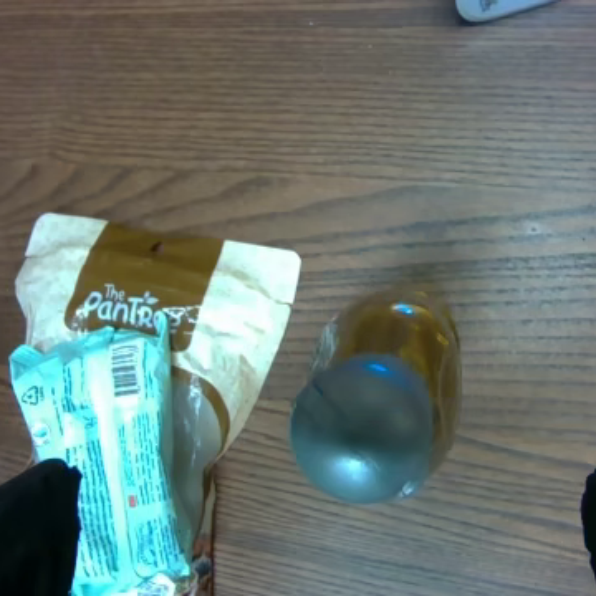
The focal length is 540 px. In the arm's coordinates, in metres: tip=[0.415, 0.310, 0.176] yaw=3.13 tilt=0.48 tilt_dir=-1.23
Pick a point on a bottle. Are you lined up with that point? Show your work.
Bottle: at (376, 404)
Going straight down, the gripper lands at: (357, 466)
Offset right in the picture ~ 0.004 m
Offset up in the picture ~ 0.013 m
Picture right, in the arm's axes = (cos(yaw), sin(yaw)) = (cos(3.13), sin(3.13)) = (-1.000, 0.012)
Picture up, in the arm's axes = (-sin(yaw), cos(yaw)) = (-0.012, -1.000)
Move = offset right * picture right + offset up * picture up = 0.004 * (-1.000, 0.012) + 0.013 * (-0.012, -1.000) = (-0.004, -0.013) m
Target = tip + move = (0.415, 0.310) + (-0.004, -0.013) = (0.411, 0.297) m
Distance to move = sqrt((-0.004)**2 + (-0.013)**2) = 0.014 m
Lined up (within 0.02 m)? 0.014 < 0.02, so yes
